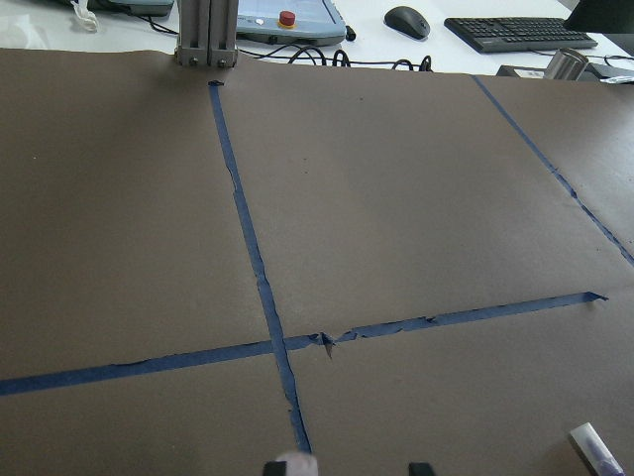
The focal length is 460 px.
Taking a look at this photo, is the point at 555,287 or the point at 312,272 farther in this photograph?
the point at 555,287

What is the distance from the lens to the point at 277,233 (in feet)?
1.340

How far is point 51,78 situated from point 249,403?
40.7 centimetres

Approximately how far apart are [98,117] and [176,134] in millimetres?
78

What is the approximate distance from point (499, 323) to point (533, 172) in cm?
25.6

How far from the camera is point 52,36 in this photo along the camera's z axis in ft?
2.364

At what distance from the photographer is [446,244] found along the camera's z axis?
445mm

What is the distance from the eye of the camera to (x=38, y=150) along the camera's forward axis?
41.3 cm

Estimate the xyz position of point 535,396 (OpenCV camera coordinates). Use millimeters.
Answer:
(167, 119, 353)

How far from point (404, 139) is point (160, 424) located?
1.346 feet

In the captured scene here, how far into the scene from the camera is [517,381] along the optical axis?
0.358 meters

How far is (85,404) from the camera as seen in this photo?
0.281 meters

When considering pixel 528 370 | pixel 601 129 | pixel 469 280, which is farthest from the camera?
pixel 601 129

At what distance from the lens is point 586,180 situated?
1.894ft

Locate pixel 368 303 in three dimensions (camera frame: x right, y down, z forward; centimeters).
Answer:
(4.1, 5.2, 37.8)

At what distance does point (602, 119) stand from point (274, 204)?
57.1cm

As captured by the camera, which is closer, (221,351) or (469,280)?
(221,351)

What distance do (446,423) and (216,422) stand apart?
0.158 meters

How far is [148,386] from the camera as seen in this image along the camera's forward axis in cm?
29.6

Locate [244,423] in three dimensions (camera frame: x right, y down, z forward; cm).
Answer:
(-4.7, 11.6, 29.3)

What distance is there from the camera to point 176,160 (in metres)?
0.443

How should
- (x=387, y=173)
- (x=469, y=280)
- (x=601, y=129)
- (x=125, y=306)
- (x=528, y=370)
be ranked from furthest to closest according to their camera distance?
1. (x=601, y=129)
2. (x=387, y=173)
3. (x=469, y=280)
4. (x=528, y=370)
5. (x=125, y=306)

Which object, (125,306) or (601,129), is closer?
(125,306)
